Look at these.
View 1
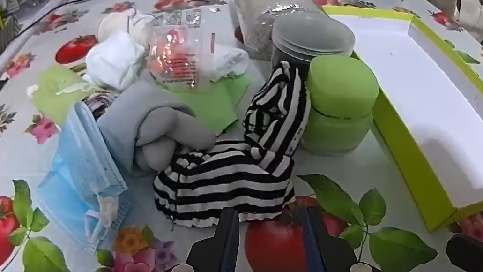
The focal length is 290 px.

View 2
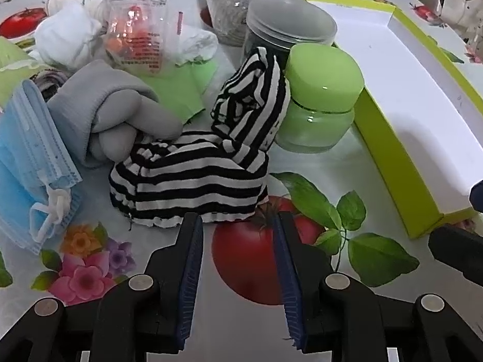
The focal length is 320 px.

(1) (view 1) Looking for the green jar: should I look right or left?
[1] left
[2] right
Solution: [2] right
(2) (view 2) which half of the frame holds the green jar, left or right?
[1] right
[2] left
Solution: [1] right
